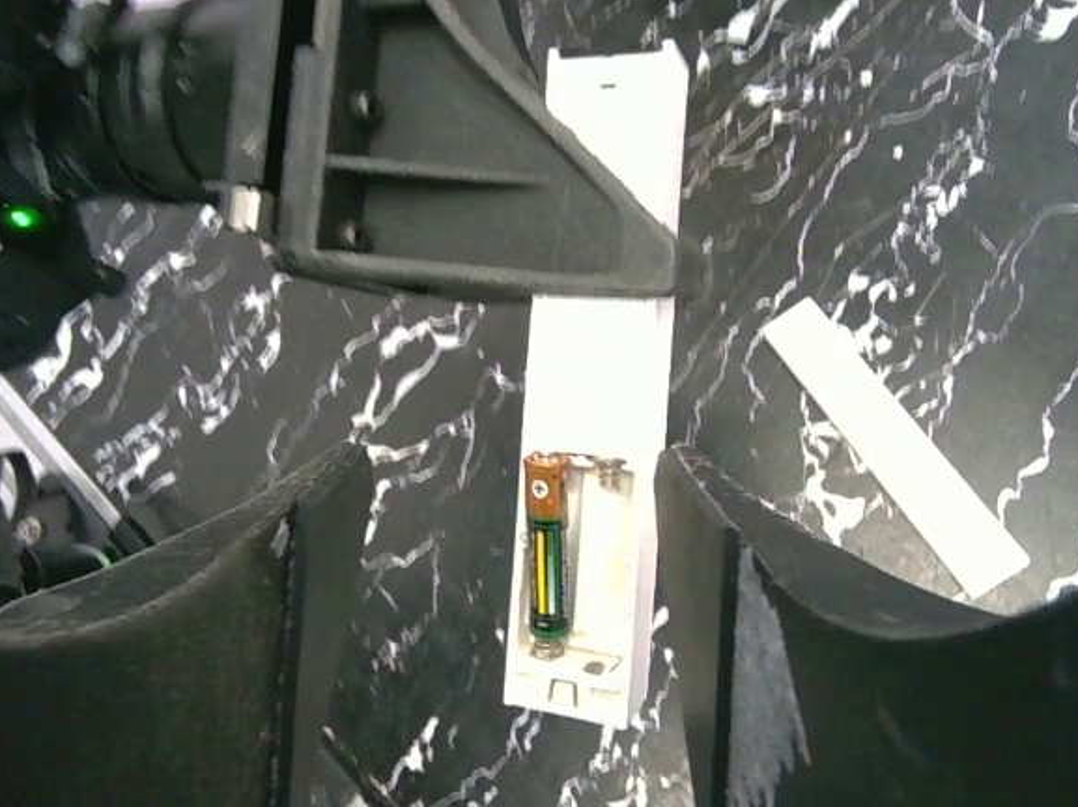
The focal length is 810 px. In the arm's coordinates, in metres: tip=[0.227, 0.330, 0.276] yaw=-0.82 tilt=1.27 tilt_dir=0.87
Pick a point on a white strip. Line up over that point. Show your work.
White strip: at (942, 507)
Spot straight below the gripper: (569, 499)
Error right in the picture ≈ 0.096 m
Error up in the picture ≈ 0.032 m
Picture right, in the arm's axes = (cos(yaw), sin(yaw)) = (cos(-0.82), sin(-0.82)) = (0.682, -0.731)
Picture up, in the arm's axes = (-sin(yaw), cos(yaw)) = (0.731, 0.682)
Move = error right * picture right + error up * picture up = 0.096 * (0.682, -0.731) + 0.032 * (0.731, 0.682) = (0.089, -0.048) m
Target = tip + move = (0.227, 0.330) + (0.089, -0.048) = (0.316, 0.282) m
Distance to move = sqrt(0.089^2 + (-0.048)^2) = 0.101 m
Lined up to begin with (within 0.02 m)? 0.101 >= 0.02, so no
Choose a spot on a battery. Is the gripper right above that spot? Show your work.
Battery: at (546, 469)
Spot straight below the gripper: (569, 499)
Error right in the picture ≈ -0.003 m
Error up in the picture ≈ 0.006 m
Picture right, in the arm's axes = (cos(yaw), sin(yaw)) = (cos(-0.82), sin(-0.82)) = (0.682, -0.731)
Picture up, in the arm's axes = (-sin(yaw), cos(yaw)) = (0.731, 0.682)
Move = error right * picture right + error up * picture up = -0.003 * (0.682, -0.731) + 0.006 * (0.731, 0.682) = (0.002, 0.006) m
Target = tip + move = (0.227, 0.330) + (0.002, 0.006) = (0.229, 0.336) m
Distance to move = sqrt(0.002^2 + 0.006^2) = 0.006 m
Lined up (within 0.02 m)? 0.006 < 0.02, so yes
